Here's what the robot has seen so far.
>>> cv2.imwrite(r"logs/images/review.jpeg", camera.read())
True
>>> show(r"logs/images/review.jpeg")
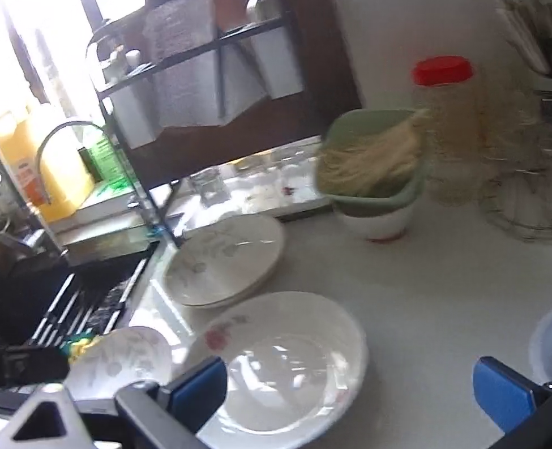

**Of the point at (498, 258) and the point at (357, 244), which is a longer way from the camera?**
the point at (357, 244)

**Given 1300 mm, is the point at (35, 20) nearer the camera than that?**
yes

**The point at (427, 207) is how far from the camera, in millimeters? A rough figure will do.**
566 mm

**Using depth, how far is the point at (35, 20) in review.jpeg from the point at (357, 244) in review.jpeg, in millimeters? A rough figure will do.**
939 mm

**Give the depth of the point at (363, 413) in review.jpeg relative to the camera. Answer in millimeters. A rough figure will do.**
348 mm

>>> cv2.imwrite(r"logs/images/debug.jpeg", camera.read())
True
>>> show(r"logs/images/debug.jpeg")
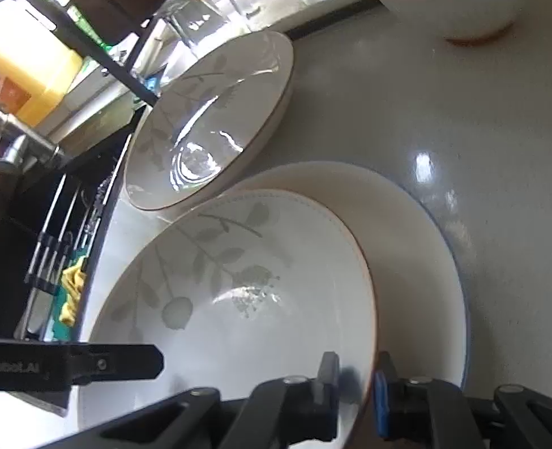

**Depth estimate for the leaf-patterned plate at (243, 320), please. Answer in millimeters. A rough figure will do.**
200 mm

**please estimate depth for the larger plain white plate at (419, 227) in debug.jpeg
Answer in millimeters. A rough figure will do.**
159 mm

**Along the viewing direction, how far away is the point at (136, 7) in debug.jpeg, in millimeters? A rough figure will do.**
437 mm

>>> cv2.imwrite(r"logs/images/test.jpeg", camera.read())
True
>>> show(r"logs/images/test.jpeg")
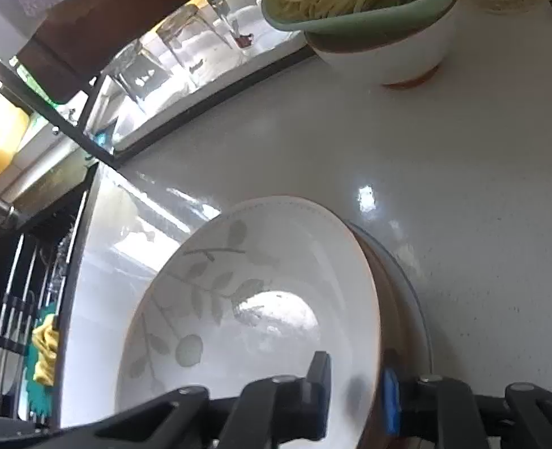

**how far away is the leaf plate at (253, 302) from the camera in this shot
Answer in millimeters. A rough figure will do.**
206 mm

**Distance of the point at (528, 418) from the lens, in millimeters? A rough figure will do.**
63 mm

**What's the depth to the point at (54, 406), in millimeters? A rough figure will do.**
355 mm

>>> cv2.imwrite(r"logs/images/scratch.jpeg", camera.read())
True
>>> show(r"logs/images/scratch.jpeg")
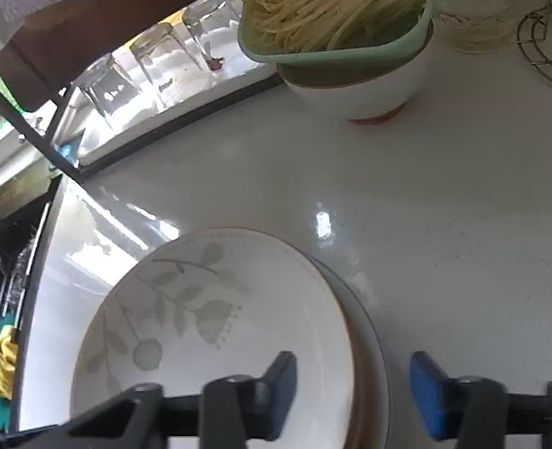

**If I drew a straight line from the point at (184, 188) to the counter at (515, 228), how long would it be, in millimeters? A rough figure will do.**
274 mm

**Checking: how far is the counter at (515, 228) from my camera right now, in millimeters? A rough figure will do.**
224 mm

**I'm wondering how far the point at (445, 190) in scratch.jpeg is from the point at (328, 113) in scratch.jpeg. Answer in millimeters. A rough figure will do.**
101 mm

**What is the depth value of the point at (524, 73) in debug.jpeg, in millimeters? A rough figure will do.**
215 mm

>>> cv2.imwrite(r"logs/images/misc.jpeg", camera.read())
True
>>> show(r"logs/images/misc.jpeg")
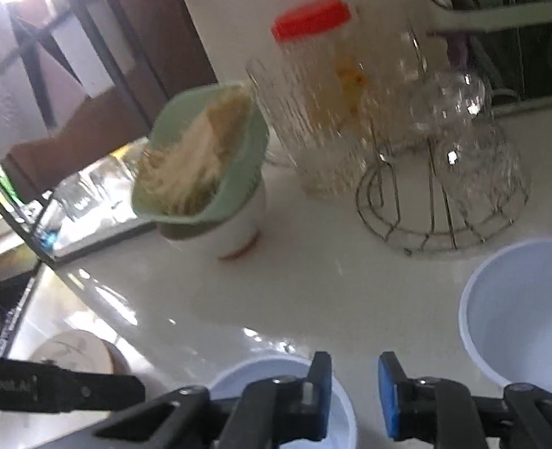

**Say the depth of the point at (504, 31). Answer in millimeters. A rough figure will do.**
365 mm

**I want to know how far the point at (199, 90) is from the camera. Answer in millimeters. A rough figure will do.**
407 mm

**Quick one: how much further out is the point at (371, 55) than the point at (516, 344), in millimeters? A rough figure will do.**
131 mm

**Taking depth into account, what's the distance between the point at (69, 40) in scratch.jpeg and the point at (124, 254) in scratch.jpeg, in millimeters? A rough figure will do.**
252 mm

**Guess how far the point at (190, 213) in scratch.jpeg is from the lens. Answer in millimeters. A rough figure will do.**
351 mm

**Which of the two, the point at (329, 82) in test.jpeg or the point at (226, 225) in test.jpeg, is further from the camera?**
the point at (329, 82) in test.jpeg

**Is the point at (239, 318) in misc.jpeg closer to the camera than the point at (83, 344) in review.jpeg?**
yes

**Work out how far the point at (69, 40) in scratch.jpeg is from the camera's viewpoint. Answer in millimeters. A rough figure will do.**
394 mm

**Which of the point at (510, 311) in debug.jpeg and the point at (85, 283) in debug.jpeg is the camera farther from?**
the point at (85, 283) in debug.jpeg

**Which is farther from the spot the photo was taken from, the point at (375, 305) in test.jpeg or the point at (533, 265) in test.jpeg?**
the point at (533, 265) in test.jpeg

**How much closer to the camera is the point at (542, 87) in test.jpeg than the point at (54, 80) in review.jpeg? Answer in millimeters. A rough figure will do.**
678 mm

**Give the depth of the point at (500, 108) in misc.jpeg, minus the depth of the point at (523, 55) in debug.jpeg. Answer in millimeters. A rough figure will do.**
206 mm

